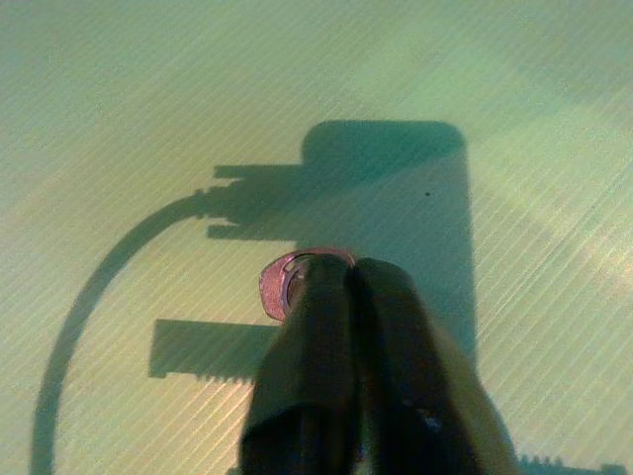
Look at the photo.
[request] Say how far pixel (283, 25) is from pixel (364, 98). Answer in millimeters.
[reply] It comes to 44 millimeters.
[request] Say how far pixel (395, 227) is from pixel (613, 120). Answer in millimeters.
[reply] It comes to 78 millimeters.
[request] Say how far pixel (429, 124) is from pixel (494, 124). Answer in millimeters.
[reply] It comes to 21 millimeters.
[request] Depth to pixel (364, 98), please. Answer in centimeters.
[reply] 13.7 centimeters or so.
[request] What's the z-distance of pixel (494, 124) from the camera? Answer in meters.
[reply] 0.130 meters, roughly.
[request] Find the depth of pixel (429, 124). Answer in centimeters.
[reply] It's roughly 13.2 centimeters from the lens.
